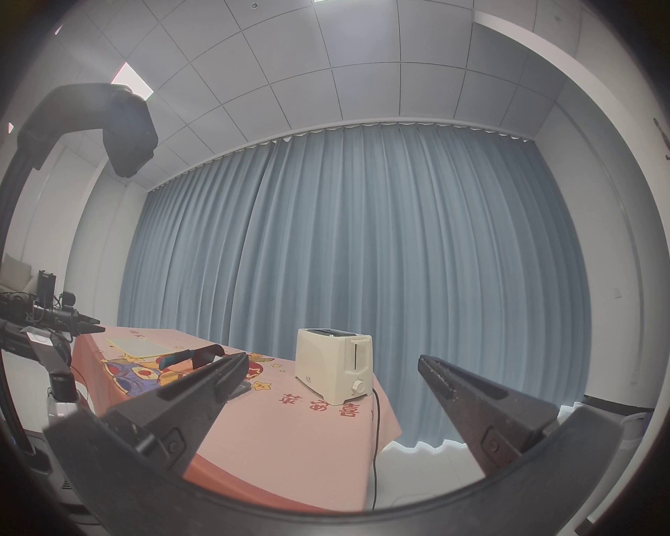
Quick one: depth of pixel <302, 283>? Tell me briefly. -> In camera coordinates, pixel <302, 283> has a depth of 4.3 ft.
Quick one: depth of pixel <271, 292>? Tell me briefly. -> In camera coordinates, pixel <271, 292> has a depth of 4.5 ft.
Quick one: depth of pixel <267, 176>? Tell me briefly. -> In camera coordinates, pixel <267, 176> has a depth of 5.4 ft.
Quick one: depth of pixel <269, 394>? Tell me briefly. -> In camera coordinates, pixel <269, 394> has a depth of 1.2 ft.
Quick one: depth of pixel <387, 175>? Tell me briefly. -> In camera coordinates, pixel <387, 175> has a depth of 4.5 ft.
